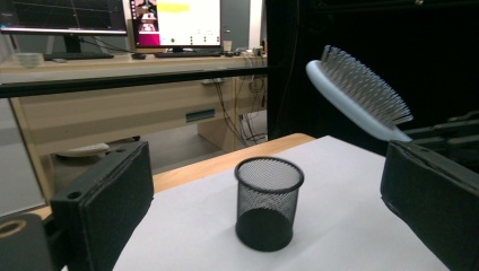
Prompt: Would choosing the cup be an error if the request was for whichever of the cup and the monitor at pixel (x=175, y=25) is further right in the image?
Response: no

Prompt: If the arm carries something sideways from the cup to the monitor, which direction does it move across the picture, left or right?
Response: left

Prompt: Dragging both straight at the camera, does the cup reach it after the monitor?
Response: no

